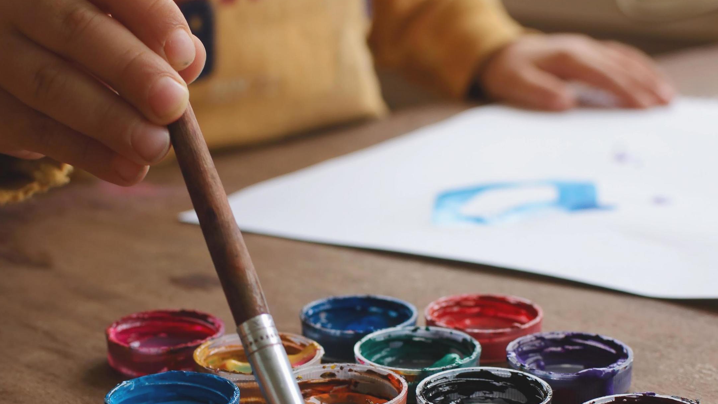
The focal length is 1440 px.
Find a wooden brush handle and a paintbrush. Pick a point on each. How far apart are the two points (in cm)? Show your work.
Wooden brush handle: at (216, 220), depth ≈ 31.9 cm
Paintbrush: at (252, 312), depth ≈ 31.5 cm
Difference in the image plane ≈ 2.2 cm
Depth difference = 31.9 - 31.5 = 0.4 cm
Distance = sqrt(difference in the image plane^2 + depth difference^2) = sqrt(2.2^2 + 0.4^2) = 2.2 cm
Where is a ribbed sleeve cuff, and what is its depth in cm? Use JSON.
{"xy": [472, 40], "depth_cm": 67.9}
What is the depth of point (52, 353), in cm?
37.6
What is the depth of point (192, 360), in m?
0.36
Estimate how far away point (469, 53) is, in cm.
67.6
